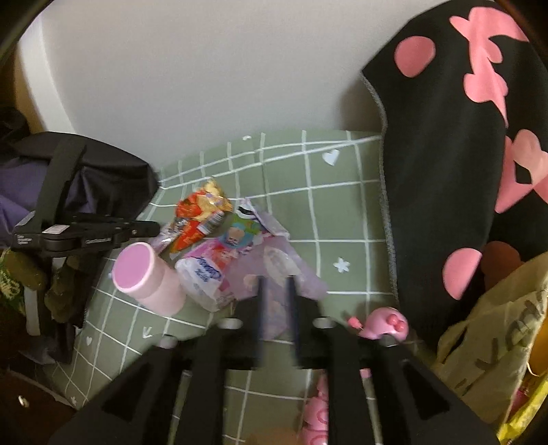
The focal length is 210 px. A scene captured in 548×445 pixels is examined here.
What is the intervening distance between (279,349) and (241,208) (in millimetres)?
140

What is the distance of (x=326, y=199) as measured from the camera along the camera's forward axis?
0.596 ft

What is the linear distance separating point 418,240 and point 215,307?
0.181m

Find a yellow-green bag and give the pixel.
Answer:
(490,329)

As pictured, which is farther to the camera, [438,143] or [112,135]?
[112,135]

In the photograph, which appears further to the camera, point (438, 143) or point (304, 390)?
point (304, 390)

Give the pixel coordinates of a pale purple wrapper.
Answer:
[308,277]

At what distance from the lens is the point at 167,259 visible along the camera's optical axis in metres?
0.226

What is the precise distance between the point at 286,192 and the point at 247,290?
0.326ft

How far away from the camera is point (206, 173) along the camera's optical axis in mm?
265

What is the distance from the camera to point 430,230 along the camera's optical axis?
0.118m

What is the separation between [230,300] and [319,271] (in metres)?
0.087

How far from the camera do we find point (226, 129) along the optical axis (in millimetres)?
242

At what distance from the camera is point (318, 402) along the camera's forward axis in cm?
11.4

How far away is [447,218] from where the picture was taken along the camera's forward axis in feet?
0.361

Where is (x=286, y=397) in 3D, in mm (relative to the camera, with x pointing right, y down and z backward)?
(10, 135, -132)

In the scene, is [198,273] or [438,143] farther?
[198,273]

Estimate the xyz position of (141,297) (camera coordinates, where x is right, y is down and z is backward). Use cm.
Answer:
(-11.2, 5.7, -14.8)

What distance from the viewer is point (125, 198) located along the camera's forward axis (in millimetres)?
286
